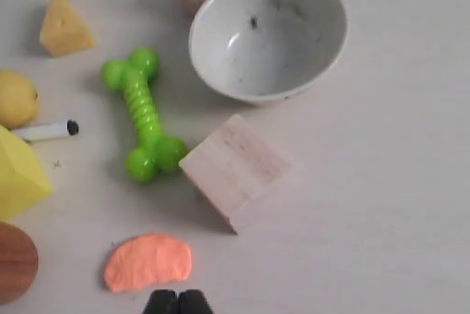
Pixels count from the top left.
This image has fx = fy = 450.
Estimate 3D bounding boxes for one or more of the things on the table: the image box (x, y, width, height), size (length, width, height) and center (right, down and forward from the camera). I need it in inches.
- wooden block: [180, 115, 109, 119]; [2.5, 2.3, 2.4]; [0.1, 0.8, 14.4] in

